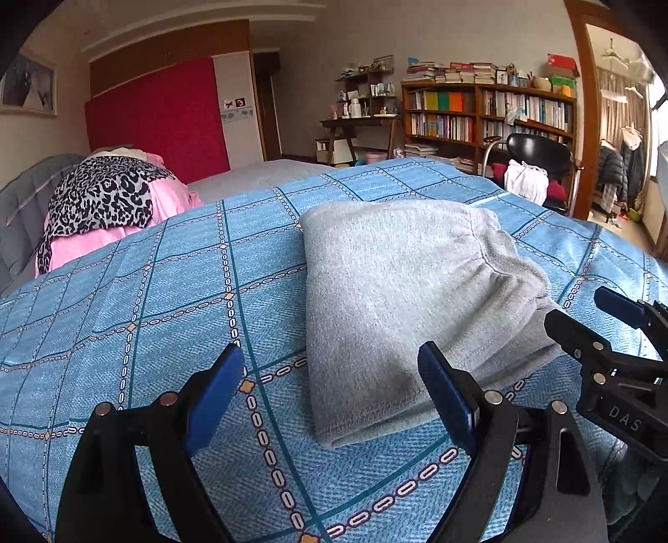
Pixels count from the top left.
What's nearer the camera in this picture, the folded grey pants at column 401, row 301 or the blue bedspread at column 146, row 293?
Looks like the folded grey pants.
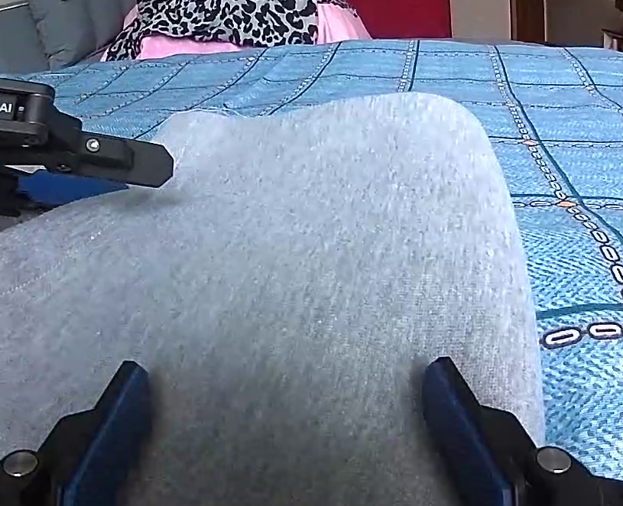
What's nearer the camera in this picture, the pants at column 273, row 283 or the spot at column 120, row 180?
Looks like the pants at column 273, row 283.
